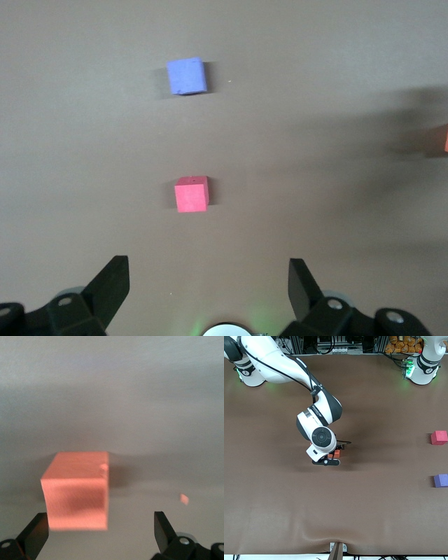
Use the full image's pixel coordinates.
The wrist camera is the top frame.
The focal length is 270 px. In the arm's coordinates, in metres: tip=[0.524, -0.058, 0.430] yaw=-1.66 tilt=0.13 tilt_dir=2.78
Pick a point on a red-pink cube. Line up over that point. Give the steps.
Red-pink cube: pixel (192, 194)
Spot straight below the gripper: (228, 157)
Gap right in the picture ~ -0.072 m
Gap up in the picture ~ -0.068 m
Picture right, in the arm's axes = (cos(yaw), sin(yaw)) = (cos(-1.66), sin(-1.66)) = (-0.089, -0.996)
Picture up, in the arm's axes = (-sin(yaw), cos(yaw)) = (0.996, -0.089)
Move = gap right * picture right + gap up * picture up = -0.072 * (-0.089, -0.996) + (-0.068) * (0.996, -0.089) = (-0.061, 0.078) m
Goal = tip + move = (0.524, -0.058) + (-0.061, 0.078) = (0.463, 0.020) m
Length of the move = sqrt((-0.061)**2 + 0.078**2) = 0.099 m
Lined up to begin with (within 0.02 m)? 0.099 >= 0.02, so no
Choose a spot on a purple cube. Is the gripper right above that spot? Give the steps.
Purple cube: pixel (187, 76)
Spot straight below the gripper: (228, 157)
Gap right in the picture ~ -0.071 m
Gap up in the picture ~ 0.161 m
Picture right, in the arm's axes = (cos(yaw), sin(yaw)) = (cos(-1.66), sin(-1.66)) = (-0.089, -0.996)
Picture up, in the arm's axes = (-sin(yaw), cos(yaw)) = (0.996, -0.089)
Move = gap right * picture right + gap up * picture up = -0.071 * (-0.089, -0.996) + 0.161 * (0.996, -0.089) = (0.167, 0.056) m
Goal = tip + move = (0.524, -0.058) + (0.167, 0.056) = (0.691, -0.002) m
Length of the move = sqrt(0.167**2 + 0.056**2) = 0.176 m
Lined up (within 0.02 m)? 0.176 >= 0.02, so no
